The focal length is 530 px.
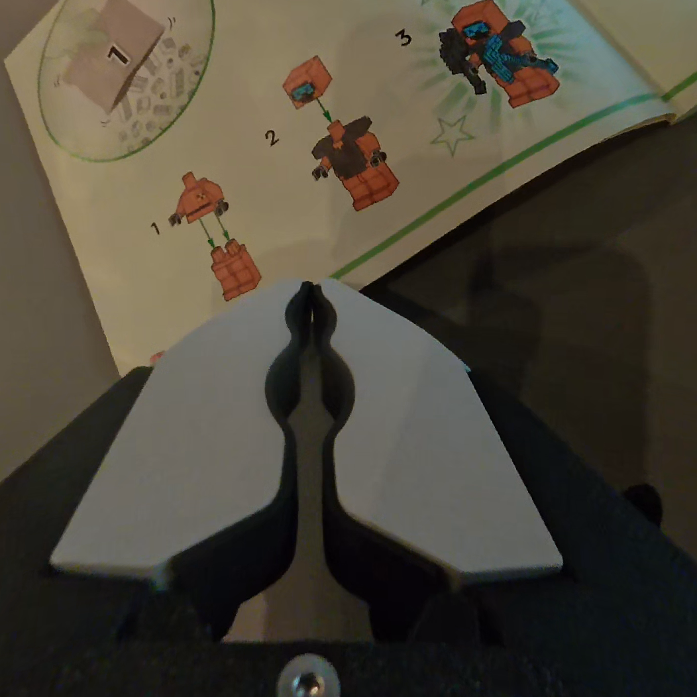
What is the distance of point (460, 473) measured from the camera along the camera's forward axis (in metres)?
0.078

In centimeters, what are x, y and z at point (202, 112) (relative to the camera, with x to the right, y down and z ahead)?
(-5.1, -8.2, 17.8)

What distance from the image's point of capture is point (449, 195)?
0.493ft

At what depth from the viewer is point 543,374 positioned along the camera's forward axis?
15.8cm

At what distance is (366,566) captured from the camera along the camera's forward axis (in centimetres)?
7.2

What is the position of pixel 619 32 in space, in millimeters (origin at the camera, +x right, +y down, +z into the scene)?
(84, -99, 167)

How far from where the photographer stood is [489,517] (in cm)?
7.3

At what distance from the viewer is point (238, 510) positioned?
7.0cm

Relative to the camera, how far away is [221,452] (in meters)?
0.078

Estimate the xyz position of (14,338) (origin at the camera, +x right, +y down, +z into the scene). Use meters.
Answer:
(-0.123, -0.004, 0.189)

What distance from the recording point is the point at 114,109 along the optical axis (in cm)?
19.1

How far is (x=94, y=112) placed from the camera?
0.637 feet
